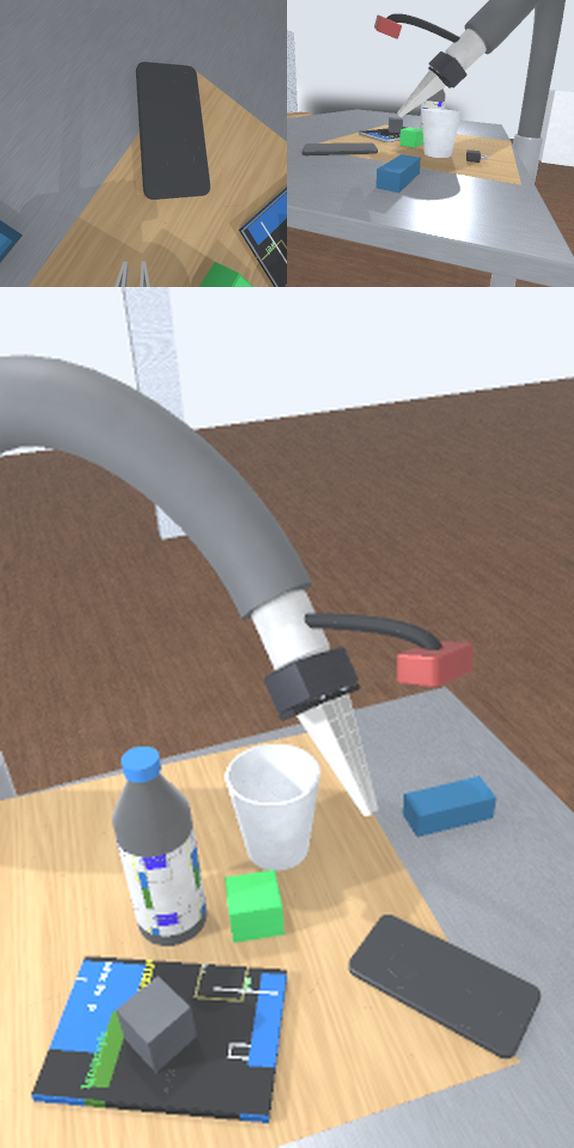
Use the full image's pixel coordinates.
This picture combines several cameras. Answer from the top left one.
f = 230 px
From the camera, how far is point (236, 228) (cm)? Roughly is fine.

25 cm.

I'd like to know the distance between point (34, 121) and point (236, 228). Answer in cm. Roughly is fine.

24 cm.

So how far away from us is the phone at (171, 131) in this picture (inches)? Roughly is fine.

10 in.

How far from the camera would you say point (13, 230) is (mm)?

198 mm.

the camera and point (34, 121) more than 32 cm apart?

No.

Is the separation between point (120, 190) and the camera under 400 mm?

Yes.

